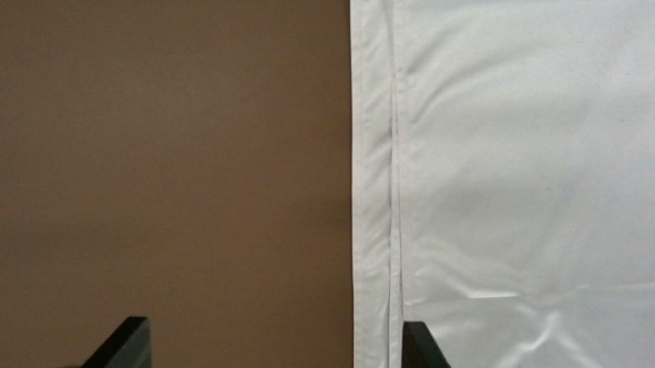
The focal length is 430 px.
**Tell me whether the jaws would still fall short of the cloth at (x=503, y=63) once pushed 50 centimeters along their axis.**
no

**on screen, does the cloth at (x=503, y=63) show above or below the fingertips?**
In the camera image, the cloth at (x=503, y=63) is above the fingertips.

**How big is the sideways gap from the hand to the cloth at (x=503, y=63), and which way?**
My estimate is 217 millimeters to the right.

